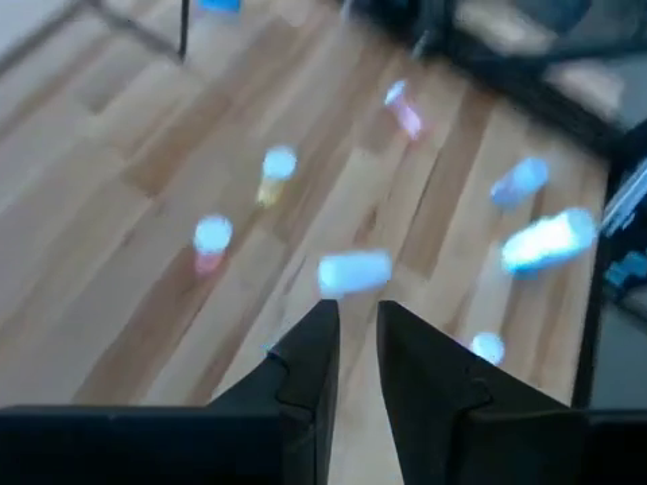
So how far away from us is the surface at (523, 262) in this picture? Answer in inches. That's 17.9 inches.
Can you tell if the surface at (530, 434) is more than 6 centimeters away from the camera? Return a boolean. False
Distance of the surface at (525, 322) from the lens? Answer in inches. I'd say 17.8 inches.
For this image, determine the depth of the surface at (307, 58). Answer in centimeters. 50.8 centimeters from the camera.
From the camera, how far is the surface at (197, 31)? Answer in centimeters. Approximately 47.5 centimeters.
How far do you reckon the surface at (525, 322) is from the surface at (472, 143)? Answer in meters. Estimated: 0.221 meters.
